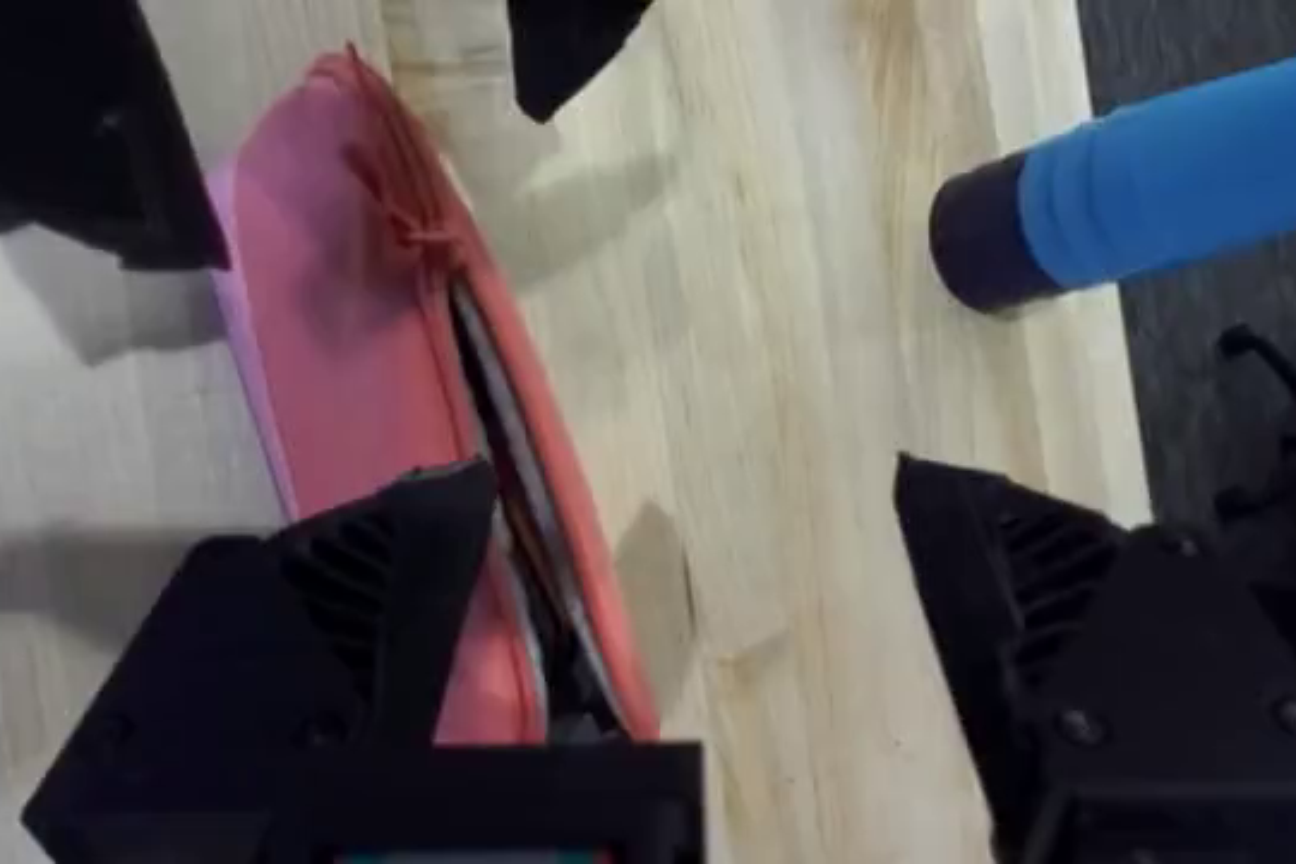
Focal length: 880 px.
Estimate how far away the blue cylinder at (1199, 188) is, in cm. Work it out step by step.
Actual size: about 6.6 cm
Edges: (1172, 93), (1218, 252)
Size in the image = sqrt((1218 - 1172)^2 + (252 - 93)^2) = 166 px
Distance from the camera = focal length * actual size / size in the image = 880 * 6.6 / 166 = 35.0 cm
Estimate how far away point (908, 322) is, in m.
0.435
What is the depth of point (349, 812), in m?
0.094
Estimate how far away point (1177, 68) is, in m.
2.103
